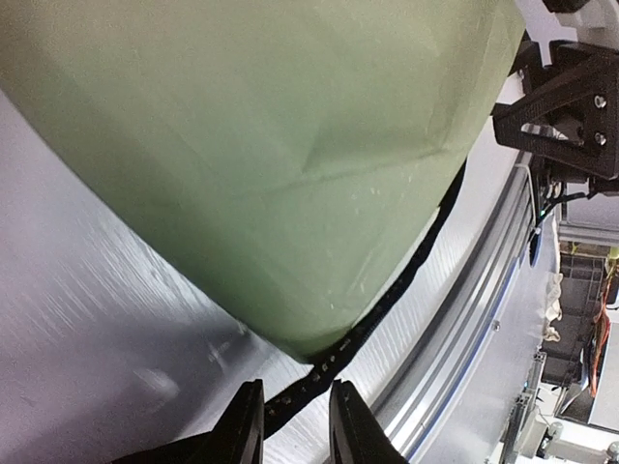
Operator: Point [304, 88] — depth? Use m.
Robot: 0.106 m
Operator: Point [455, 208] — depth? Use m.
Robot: 0.211 m
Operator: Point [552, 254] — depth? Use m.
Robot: 0.526 m
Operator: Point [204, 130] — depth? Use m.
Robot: 0.085 m
